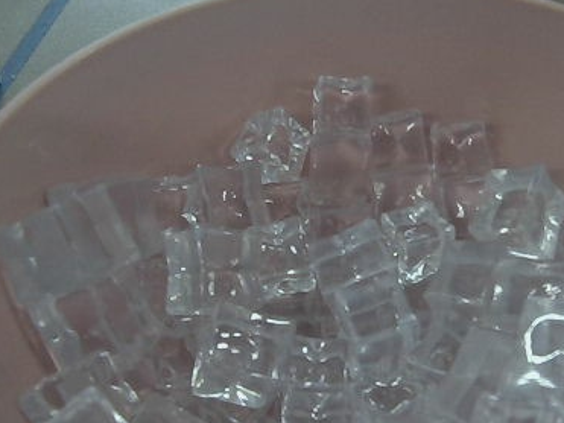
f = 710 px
**Question:** I want to know how far the spot at (380, 28) is from the camera.
A) 23.3 cm
B) 37.8 cm
**Answer:** A

**Question:** I'd like the distance from the camera to the spot at (205, 19).
A) 92.1 cm
B) 57.6 cm
C) 36.0 cm
D) 22.5 cm
**Answer:** D

**Question:** camera to the spot at (154, 277) distance pls
A) 20.0 cm
B) 28.6 cm
C) 40.8 cm
D) 14.0 cm
**Answer:** A

**Question:** The spot at (142, 31) to the spot at (298, 352), how far?
A) 10.4 cm
B) 5.6 cm
C) 3.1 cm
D) 19.1 cm
**Answer:** A

**Question:** Depth estimate for the spot at (142, 31), please.
A) 14.4 cm
B) 21.6 cm
**Answer:** B

**Question:** between the spot at (321, 37) and the spot at (298, 352) which is further from camera
A) the spot at (321, 37)
B) the spot at (298, 352)
**Answer:** A

